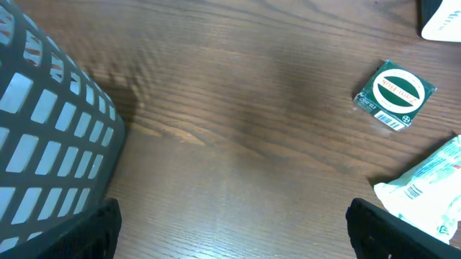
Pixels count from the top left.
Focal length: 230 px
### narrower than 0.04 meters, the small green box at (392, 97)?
No

